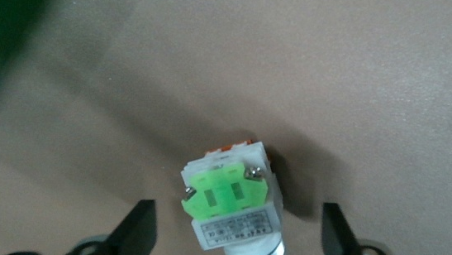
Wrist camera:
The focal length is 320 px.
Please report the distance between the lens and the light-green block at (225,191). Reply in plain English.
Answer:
13.3 cm from the camera.
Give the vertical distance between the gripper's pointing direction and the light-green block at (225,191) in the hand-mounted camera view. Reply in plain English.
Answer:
Go 2.9 cm up.
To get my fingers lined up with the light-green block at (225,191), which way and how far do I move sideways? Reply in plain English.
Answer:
About 0.4 cm to the left.
